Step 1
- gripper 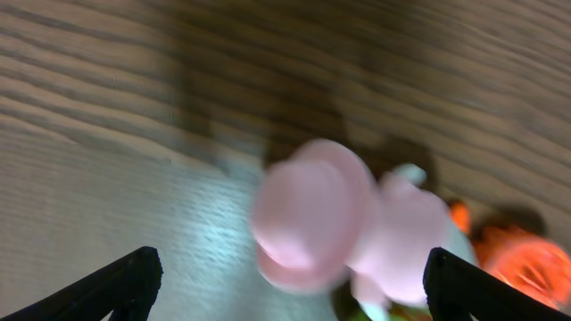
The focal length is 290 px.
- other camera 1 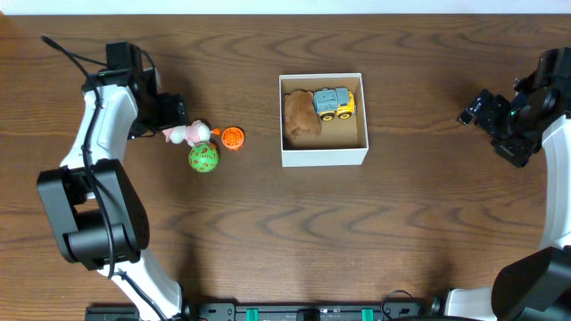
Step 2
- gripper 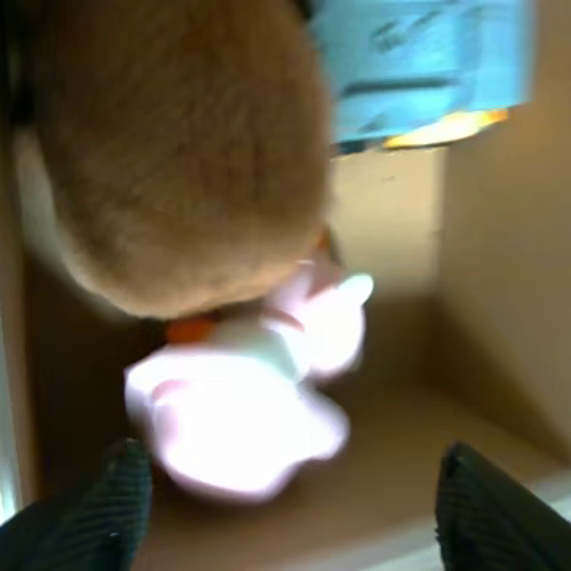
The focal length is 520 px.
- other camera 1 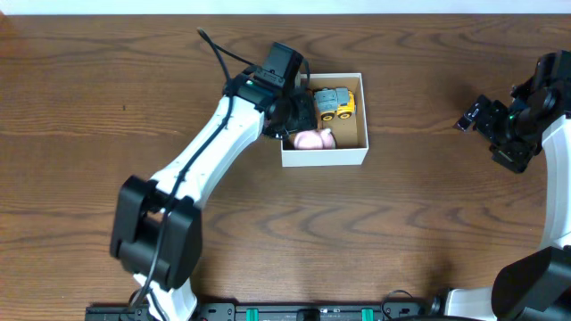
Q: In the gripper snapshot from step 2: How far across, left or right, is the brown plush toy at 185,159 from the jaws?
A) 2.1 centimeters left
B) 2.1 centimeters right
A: A)
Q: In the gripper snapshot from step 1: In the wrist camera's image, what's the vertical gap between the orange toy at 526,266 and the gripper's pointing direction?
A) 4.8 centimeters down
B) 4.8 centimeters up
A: A)
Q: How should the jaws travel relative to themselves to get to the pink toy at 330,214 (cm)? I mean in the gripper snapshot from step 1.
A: 1.7 centimeters right; 0.6 centimeters up; 1.8 centimeters forward.
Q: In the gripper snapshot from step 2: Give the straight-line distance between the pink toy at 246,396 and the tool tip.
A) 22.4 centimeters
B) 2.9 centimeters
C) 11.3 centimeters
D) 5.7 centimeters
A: D)
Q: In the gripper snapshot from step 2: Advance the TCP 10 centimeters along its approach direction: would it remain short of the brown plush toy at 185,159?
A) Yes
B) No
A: B)
